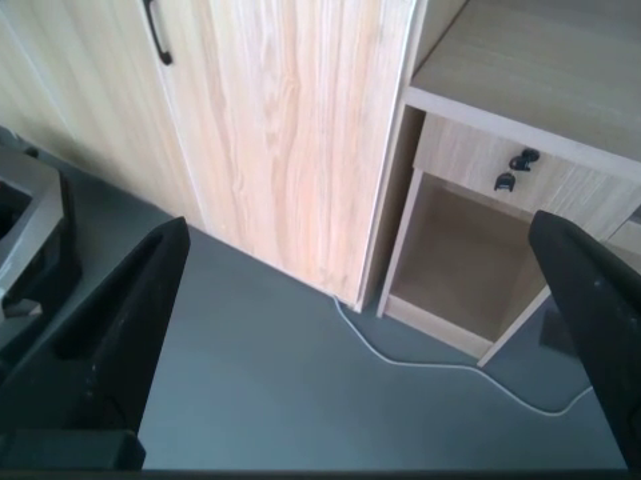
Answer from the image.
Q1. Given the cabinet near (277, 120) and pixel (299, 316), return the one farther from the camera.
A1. It would be pixel (299, 316).

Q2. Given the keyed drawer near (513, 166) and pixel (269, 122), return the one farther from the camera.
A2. It would be pixel (269, 122).

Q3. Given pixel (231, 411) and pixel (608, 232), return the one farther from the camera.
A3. It would be pixel (231, 411).

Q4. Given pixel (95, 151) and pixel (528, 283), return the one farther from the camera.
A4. It would be pixel (95, 151).

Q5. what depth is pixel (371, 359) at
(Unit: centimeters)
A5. Depth: 104.2 cm.

